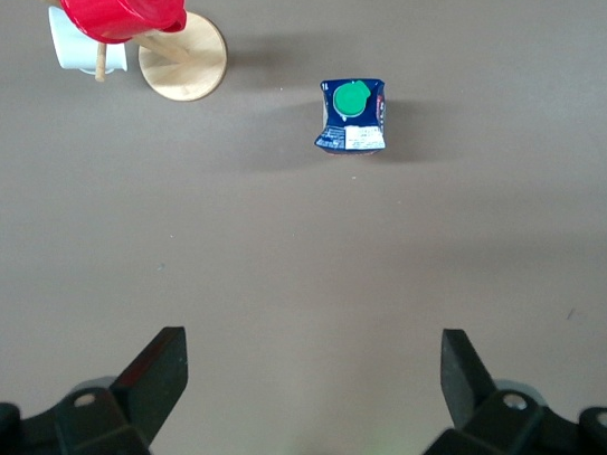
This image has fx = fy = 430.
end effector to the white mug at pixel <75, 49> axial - 30 centimeters
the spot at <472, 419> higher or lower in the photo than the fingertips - Lower
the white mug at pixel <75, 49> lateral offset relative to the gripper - Left by 27 centimeters
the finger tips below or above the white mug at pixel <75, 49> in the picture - Below
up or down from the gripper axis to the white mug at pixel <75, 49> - Up
